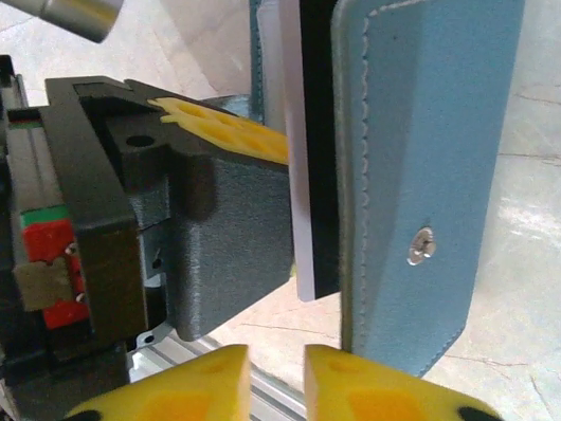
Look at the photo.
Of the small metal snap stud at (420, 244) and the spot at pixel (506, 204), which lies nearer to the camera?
The small metal snap stud at (420, 244).
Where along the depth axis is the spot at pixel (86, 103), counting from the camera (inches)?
3.8 inches.
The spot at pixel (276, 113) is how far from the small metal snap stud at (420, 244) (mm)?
80 millimetres.
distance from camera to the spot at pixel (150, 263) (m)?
0.101 metres.
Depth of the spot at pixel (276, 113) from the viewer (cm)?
15.5 centimetres.
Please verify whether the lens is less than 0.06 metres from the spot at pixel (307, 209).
No.
